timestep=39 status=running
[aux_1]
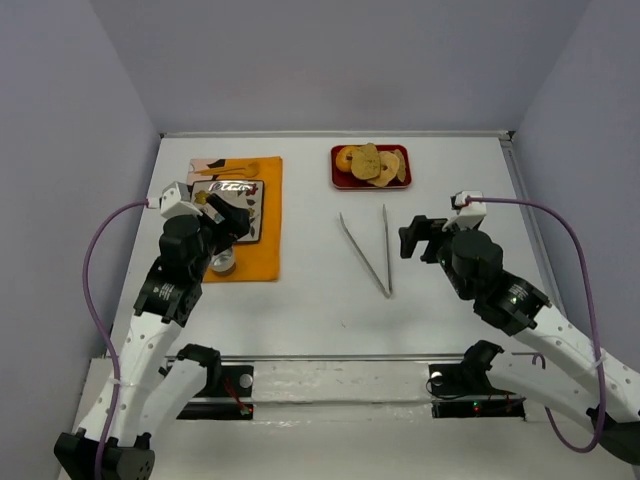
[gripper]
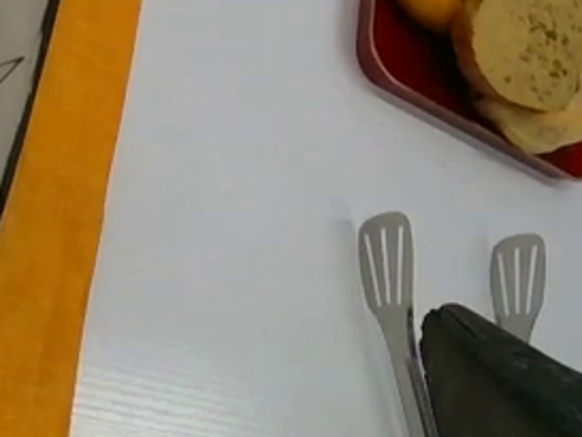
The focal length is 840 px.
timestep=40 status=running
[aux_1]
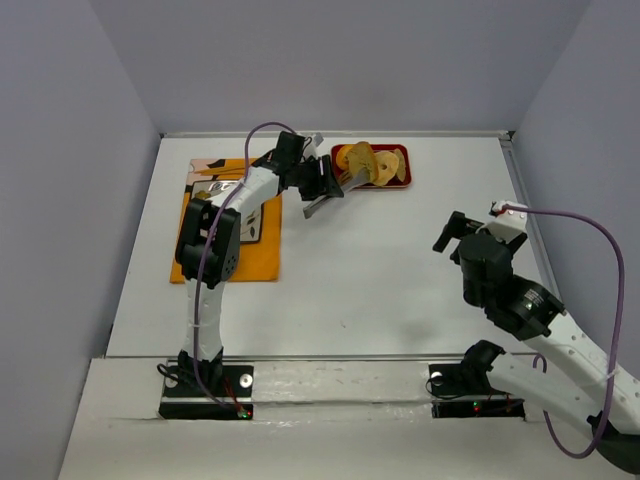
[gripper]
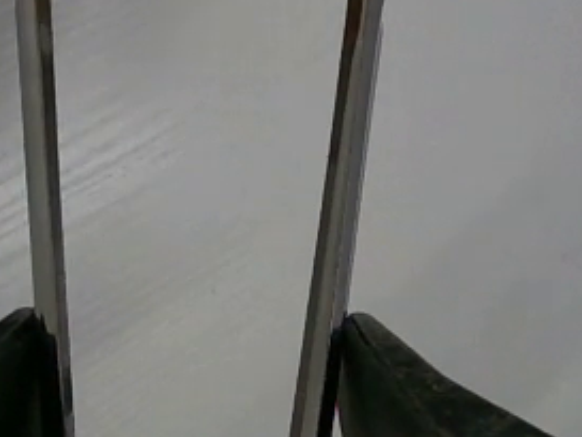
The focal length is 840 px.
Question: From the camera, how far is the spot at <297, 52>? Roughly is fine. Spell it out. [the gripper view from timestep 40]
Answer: Twenty-six centimetres.

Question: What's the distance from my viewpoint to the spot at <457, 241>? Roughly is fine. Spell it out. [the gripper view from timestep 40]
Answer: Thirty-five centimetres.

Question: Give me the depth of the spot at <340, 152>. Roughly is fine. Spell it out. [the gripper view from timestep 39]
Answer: Fifty-one centimetres.

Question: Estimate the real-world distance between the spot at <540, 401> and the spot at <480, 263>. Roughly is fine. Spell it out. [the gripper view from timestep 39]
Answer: Forty-eight centimetres.

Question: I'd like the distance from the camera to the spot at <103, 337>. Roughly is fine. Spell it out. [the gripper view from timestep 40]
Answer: Twenty-four centimetres.

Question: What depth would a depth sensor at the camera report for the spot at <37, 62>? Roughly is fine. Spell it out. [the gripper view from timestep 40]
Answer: Twenty centimetres.

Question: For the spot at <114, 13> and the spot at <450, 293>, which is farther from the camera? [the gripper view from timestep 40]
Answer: The spot at <450, 293>.

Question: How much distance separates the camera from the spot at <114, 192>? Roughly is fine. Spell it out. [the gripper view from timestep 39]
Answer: Forty centimetres.

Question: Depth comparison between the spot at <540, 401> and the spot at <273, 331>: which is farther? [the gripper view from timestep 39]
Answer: The spot at <273, 331>.

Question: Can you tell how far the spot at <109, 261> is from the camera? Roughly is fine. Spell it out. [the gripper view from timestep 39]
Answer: Thirty-nine centimetres.

